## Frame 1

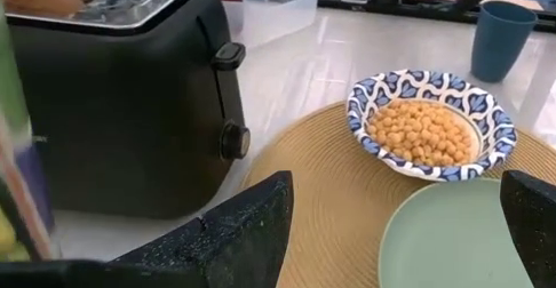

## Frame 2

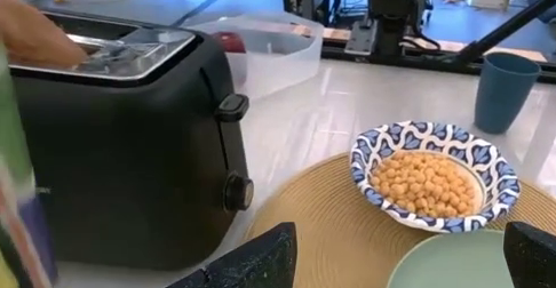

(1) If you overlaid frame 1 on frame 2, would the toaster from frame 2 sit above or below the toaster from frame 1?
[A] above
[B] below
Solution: [B]
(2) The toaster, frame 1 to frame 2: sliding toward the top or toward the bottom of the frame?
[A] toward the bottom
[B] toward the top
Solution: [A]
